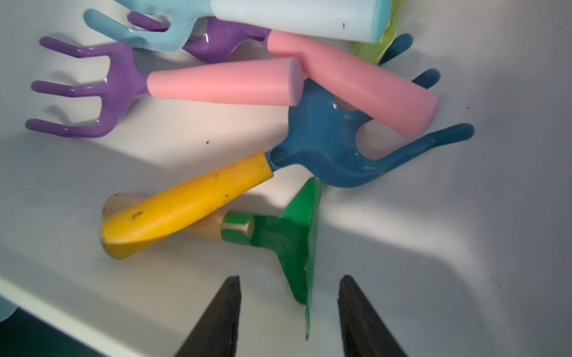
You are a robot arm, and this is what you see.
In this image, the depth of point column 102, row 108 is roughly 17.6 centimetres.
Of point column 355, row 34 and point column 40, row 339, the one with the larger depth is point column 40, row 339.
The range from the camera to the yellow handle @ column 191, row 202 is 13.1 centimetres.
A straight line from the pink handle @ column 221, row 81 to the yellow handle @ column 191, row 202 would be 6.4 centimetres long.
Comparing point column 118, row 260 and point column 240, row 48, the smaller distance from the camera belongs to point column 118, row 260.
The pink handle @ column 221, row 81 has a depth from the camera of 13.4 centimetres.
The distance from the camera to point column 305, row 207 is 15.0 centimetres.
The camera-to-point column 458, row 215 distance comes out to 14.7 centimetres.
